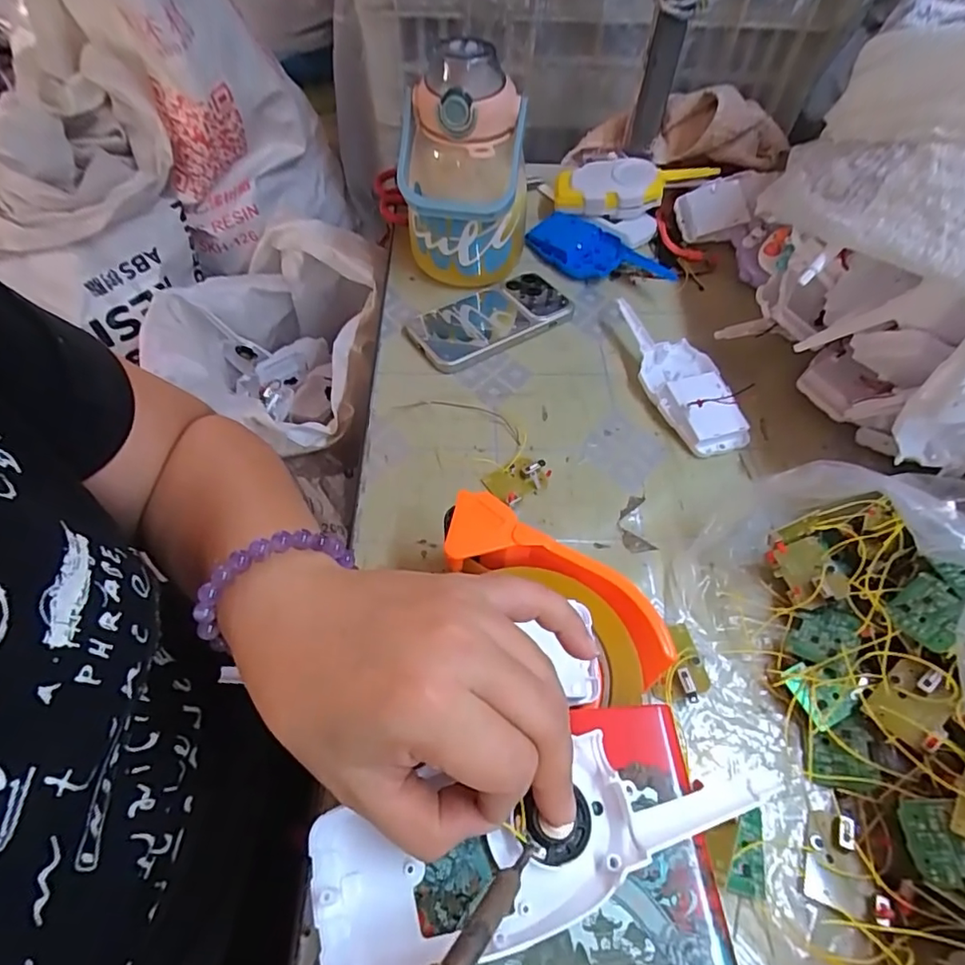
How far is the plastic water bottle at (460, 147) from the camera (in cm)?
48.0
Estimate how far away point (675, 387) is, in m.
0.442
